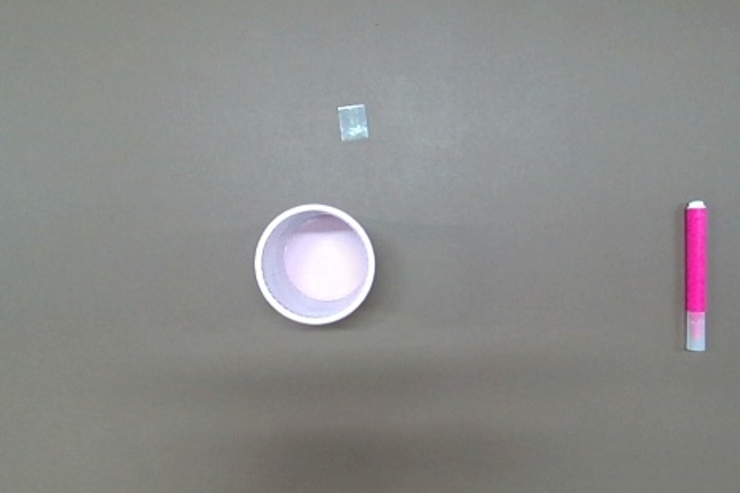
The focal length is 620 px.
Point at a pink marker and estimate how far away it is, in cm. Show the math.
Position in the image: (695, 212)
Endpoints: (696, 200), (696, 351)
Apparent span = 351 - 200 = 151 px
Physical span ≈ 13.1 cm
Depth = focal length × physical span / apparent span = 620 × 13.1 / 151 = 53.8 cm
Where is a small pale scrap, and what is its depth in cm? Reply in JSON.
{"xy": [353, 124], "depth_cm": 53.0}
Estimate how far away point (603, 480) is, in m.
0.560
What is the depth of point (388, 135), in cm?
53.0
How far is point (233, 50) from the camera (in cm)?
52.6
